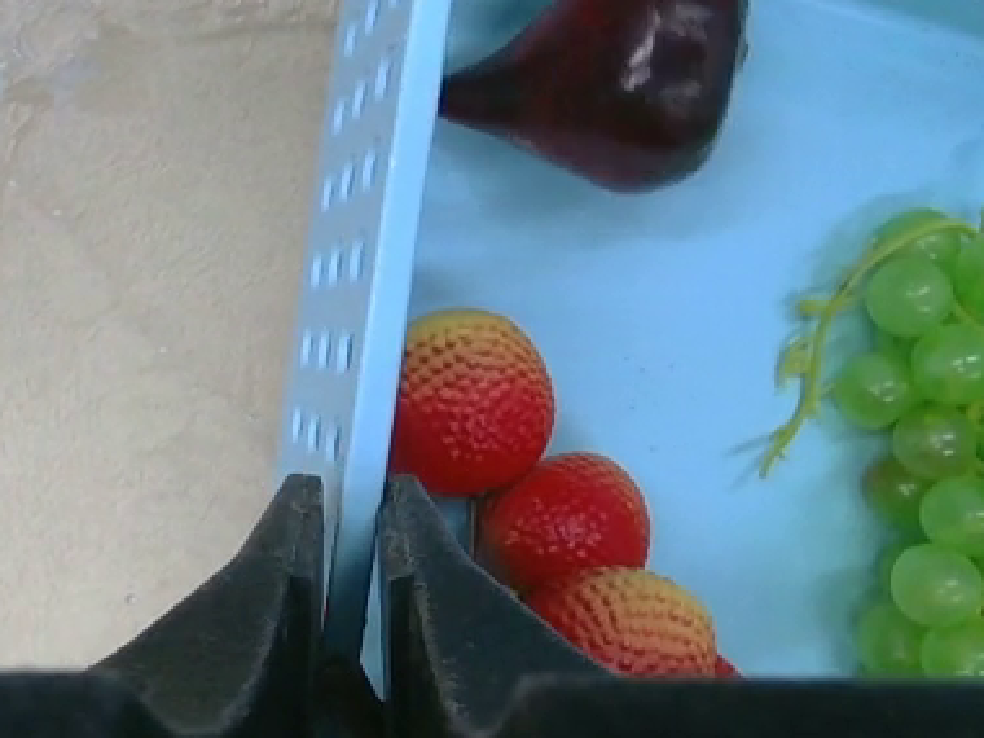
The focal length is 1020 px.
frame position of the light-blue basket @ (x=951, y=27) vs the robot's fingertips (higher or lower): higher
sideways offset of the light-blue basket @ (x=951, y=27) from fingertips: right by 153 mm
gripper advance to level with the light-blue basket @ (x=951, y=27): 153 mm
